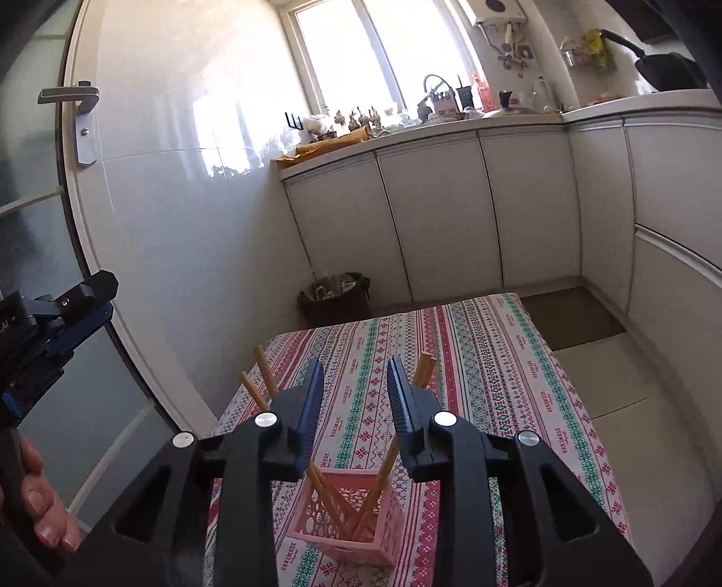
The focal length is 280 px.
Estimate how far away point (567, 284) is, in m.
0.981
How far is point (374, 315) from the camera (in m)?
1.254
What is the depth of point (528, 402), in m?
0.313
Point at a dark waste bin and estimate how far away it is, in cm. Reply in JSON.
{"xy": [347, 302], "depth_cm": 96.6}
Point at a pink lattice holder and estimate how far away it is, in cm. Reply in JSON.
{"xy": [312, 524], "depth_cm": 18.1}
